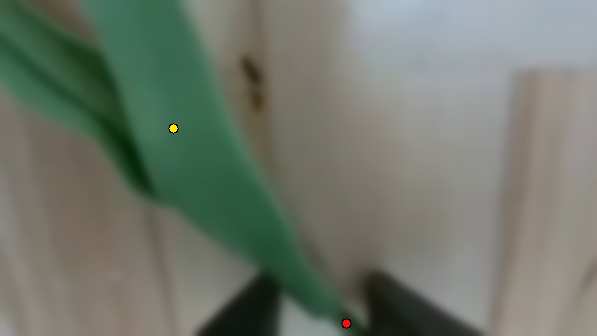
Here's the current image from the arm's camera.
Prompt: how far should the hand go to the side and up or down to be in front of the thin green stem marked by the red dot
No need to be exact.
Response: right: 5mm / down: 4mm

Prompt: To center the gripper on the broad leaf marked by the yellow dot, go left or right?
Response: left

